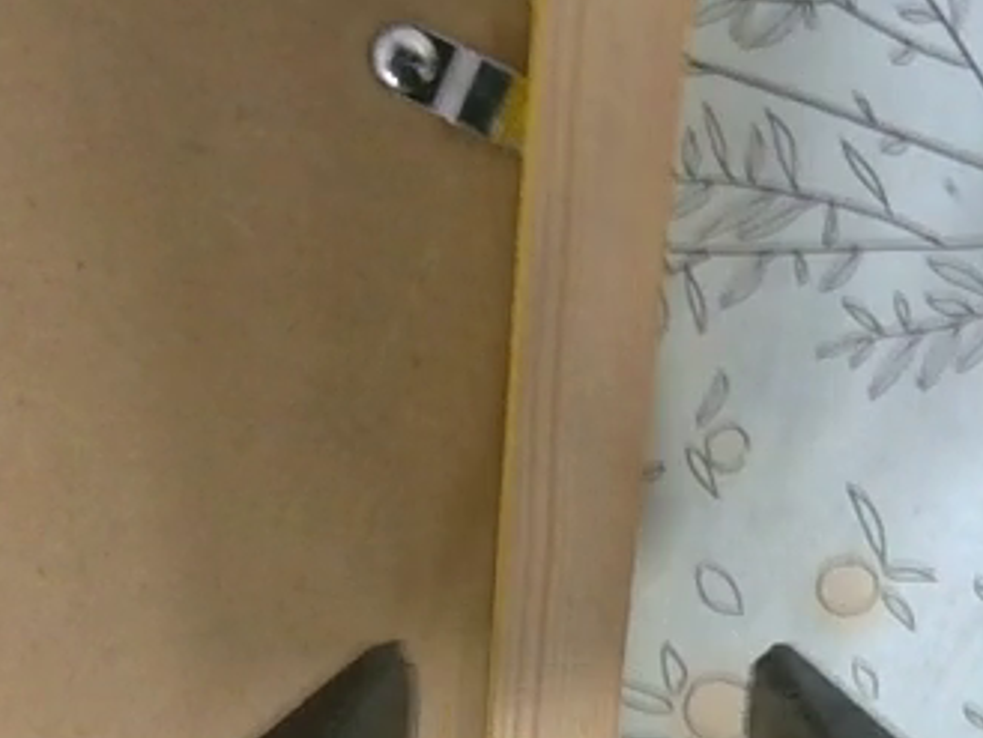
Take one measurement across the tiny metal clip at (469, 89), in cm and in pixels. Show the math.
Physical span ≈ 1.7 cm
Endpoints: (374, 42), (521, 115)
Span in pixels = sqrt((521 - 374)^2 + (115 - 42)^2) = 164 px
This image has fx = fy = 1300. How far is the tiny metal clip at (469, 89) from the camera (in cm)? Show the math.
Distance = focal length * physical span / span in pixels = 1300 * 1.7 / 164 = 13.5 cm
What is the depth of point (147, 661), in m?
0.158
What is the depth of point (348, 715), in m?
0.115
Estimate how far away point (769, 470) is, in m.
0.167
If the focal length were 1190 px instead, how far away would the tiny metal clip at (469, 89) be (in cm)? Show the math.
Distance = focal length * physical span / span in pixels = 1190 * 1.7 / 164 = 12.3 cm
